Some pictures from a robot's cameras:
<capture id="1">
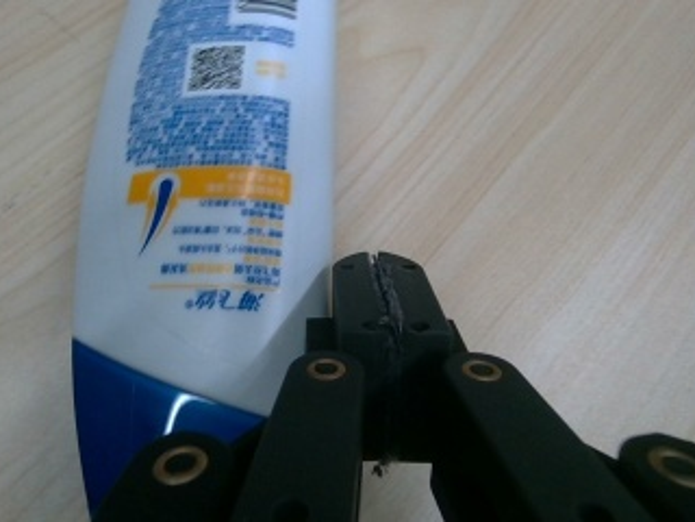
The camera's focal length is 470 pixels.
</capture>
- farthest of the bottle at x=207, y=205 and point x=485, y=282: point x=485, y=282
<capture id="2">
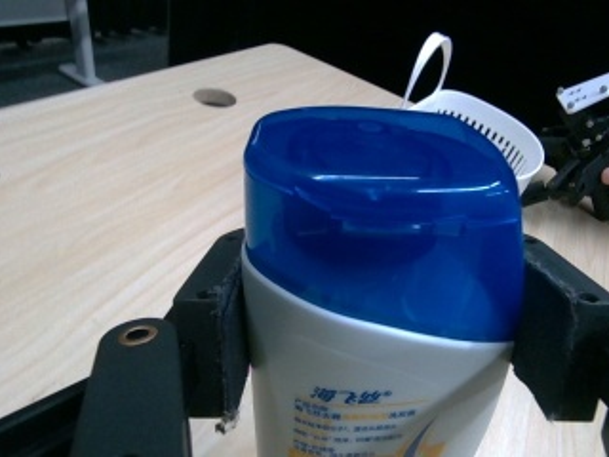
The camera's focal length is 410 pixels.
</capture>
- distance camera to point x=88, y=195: 329mm
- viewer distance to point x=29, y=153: 352mm
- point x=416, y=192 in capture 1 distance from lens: 144mm
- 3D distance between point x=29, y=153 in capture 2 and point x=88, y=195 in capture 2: 71mm
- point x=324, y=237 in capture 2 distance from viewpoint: 66mm
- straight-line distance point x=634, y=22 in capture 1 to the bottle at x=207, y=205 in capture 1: 174mm
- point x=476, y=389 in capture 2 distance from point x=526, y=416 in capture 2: 230mm
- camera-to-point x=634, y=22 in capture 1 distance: 178mm
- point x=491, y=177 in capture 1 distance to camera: 149mm
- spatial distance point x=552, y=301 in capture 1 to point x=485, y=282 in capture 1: 20mm
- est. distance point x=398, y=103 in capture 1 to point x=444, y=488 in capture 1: 117mm
